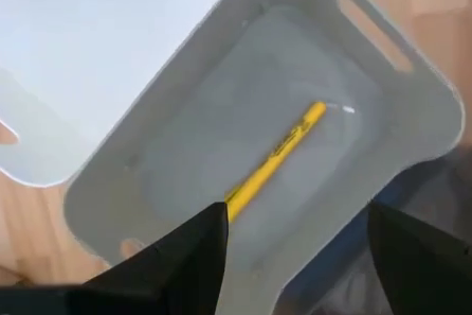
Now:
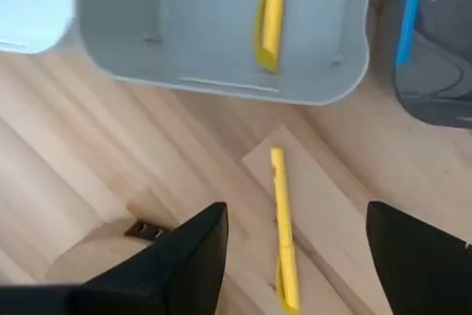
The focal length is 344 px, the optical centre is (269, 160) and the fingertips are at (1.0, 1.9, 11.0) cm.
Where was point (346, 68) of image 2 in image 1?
[264, 287]
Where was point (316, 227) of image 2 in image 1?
out of view
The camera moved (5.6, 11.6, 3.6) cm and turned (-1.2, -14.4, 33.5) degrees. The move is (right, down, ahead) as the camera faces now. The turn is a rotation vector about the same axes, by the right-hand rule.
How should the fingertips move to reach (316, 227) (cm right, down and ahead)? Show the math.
Same point in image 1: out of view, so can't triangulate
Estimated depth: about 26.0 cm
Right of the camera = (x - centre x) * depth / focal length = (316 - 269) * 26.0 / 344 = 3.6 cm
Down from the camera = (y - centre y) * depth / focal length = (227 - 160) * 26.0 / 344 = 5.1 cm
From the fingertips = (right, down, depth) - fingertips = (3.6, 5.1, 26.0) - (1.0, 1.9, 11.0) = (2.6, 3.2, 15.0) cm
Between the fingers? no
